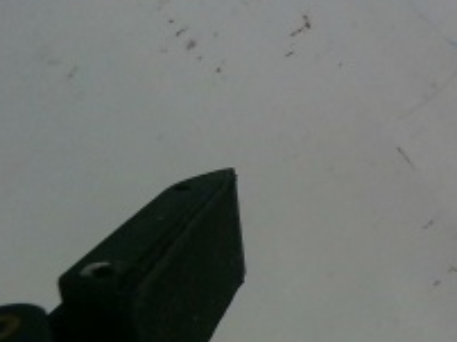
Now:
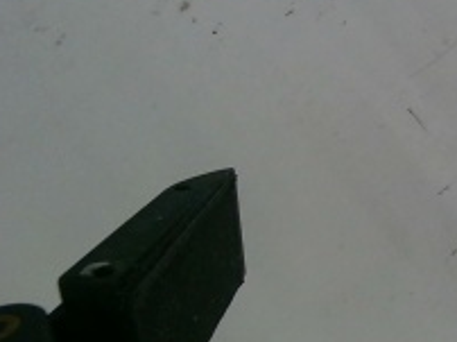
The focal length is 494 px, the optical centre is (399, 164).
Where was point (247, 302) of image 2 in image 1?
[241, 326]
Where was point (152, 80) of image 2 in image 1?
[158, 113]
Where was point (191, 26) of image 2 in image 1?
[196, 63]
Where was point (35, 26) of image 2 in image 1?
[48, 58]
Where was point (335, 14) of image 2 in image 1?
[332, 57]
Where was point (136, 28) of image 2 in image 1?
[145, 64]
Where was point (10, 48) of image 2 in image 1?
[24, 79]
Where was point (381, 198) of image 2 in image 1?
[370, 230]
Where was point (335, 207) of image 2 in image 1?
[327, 238]
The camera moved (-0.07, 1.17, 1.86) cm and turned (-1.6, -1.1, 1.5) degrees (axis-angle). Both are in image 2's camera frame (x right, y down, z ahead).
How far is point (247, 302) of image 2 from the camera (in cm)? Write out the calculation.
Same point in image 1: (241, 326)
Lens distortion: small
Corrected for the turn = (241, 326) rotated by (1.6, 1.1, -1.5) degrees = (257, 314)
Parallax in y = 314 - 302 = 12 px
Pixels from centre = 314 - 164 = 150 px
Depth = (focal length * move down - pixels from centre * move ahead) / parallax = (494 * 1.17 - 150 * 1.86) / 12 = (577.98 - 279) / 12 = 298.98 / 12 = 24.9 cm
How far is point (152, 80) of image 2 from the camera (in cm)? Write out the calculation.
Same point in image 1: (158, 113)
Lens distortion: small
Corrected for the turn = (158, 113) rotated by (1.6, 1.1, -1.5) degrees = (167, 106)
Parallax in y = 106 - 80 = 26 px
Pixels from centre = 106 - 164 = -58 px
Depth = (focal length * move down - pixels from centre * move ahead) / parallax = (494 * 1.17 - (-58) * 1.86) / 26 = (577.98 - (-107.88)) / 26 = 685.86 / 26 = 26.4 cm
